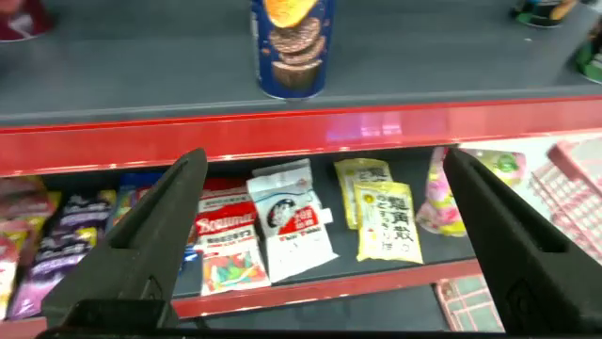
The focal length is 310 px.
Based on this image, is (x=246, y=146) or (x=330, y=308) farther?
(x=330, y=308)

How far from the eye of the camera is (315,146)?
290mm

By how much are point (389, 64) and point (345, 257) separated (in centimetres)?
41.3

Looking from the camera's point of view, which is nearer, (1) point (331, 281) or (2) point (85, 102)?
(2) point (85, 102)

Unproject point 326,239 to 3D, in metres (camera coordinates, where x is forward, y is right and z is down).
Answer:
(0.633, 0.055, 0.140)

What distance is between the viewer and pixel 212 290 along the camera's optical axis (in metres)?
0.58

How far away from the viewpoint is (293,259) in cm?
60.9

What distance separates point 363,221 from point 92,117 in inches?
20.66

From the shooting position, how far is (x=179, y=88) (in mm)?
295

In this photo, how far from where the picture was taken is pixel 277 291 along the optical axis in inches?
23.50

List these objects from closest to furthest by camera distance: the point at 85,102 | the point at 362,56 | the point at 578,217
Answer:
the point at 85,102
the point at 362,56
the point at 578,217

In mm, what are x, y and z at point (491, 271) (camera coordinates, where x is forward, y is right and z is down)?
(102, 62, 33)

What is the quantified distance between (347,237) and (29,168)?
0.53 meters

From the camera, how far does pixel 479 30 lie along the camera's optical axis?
41.5 centimetres

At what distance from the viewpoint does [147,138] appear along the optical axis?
265 millimetres

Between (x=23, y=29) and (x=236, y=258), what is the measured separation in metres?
0.45

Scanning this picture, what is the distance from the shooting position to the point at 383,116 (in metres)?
0.29
